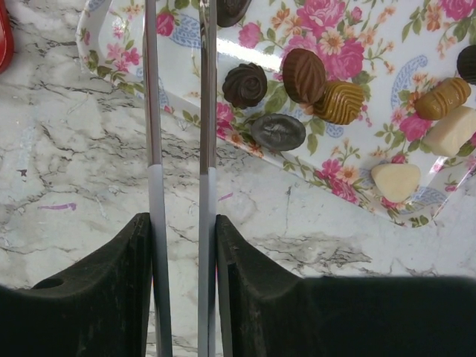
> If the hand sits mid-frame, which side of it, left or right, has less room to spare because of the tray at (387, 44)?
Right
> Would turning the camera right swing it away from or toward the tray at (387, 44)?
Toward
